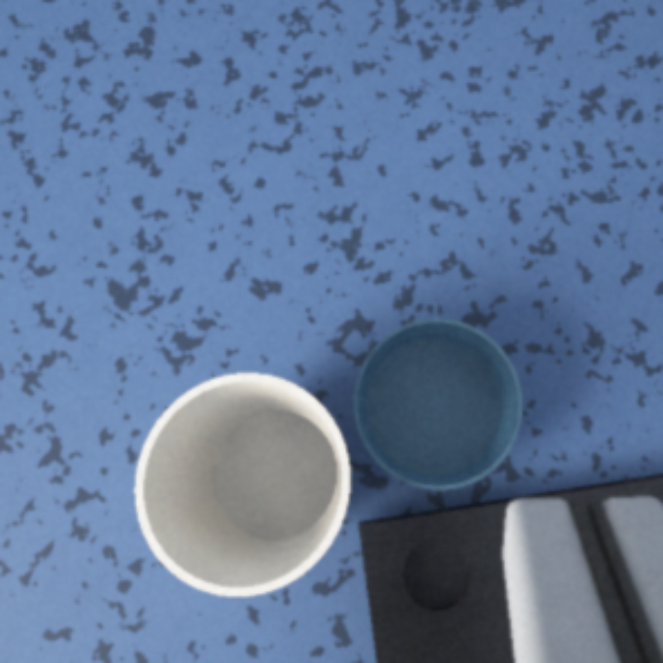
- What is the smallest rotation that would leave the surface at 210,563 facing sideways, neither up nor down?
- 5 degrees
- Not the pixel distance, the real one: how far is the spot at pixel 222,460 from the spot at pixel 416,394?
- 3.2 inches
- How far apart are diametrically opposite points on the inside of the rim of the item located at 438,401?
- 2.4 inches
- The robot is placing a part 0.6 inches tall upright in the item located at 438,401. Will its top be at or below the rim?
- yep
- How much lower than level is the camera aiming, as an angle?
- 80 degrees
